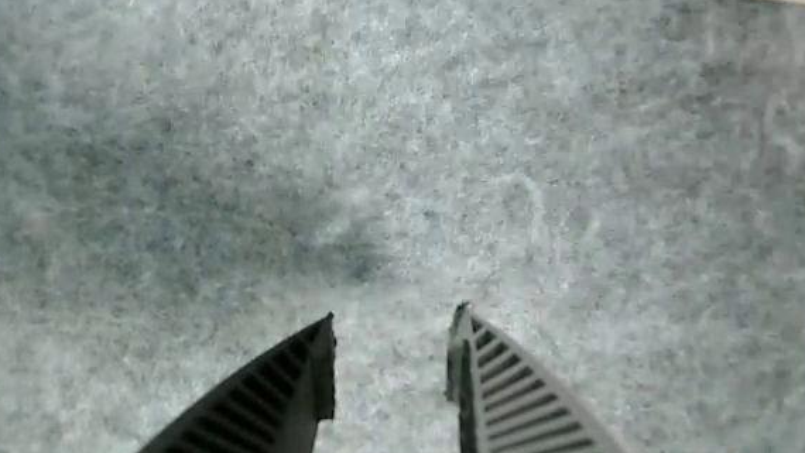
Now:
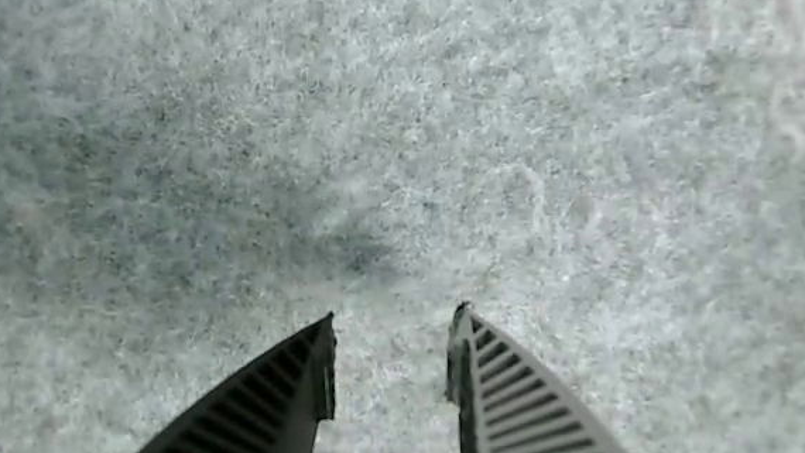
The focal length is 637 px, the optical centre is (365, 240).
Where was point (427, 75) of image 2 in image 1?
[428, 87]
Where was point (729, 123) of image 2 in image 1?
[724, 134]
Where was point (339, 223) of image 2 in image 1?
[342, 232]
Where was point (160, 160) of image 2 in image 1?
[166, 169]
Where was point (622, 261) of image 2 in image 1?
[619, 269]
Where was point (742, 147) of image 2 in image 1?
[737, 157]
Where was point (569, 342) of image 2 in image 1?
[568, 349]
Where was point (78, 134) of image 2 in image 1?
[86, 144]
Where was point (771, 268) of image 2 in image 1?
[766, 276]
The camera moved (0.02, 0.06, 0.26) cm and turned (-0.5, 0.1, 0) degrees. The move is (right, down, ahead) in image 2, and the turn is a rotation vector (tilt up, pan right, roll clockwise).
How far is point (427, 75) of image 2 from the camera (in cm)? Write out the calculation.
Match in image 1: (428, 87)
Lens distortion: small
Without the rotation = (428, 87) rotated by (0.5, -0.1, 0) degrees = (427, 81)
Parallax in y = 81 - 75 = 6 px, too small to triangulate
Depth ≈ 14.1 cm
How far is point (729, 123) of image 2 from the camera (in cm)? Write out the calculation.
Match in image 1: (724, 134)
Lens distortion: small
Without the rotation = (724, 134) rotated by (0.5, -0.1, 0) degrees = (723, 128)
Parallax in x = 723 - 729 = -6 px, too small to triangulate
Depth ≈ 13.8 cm
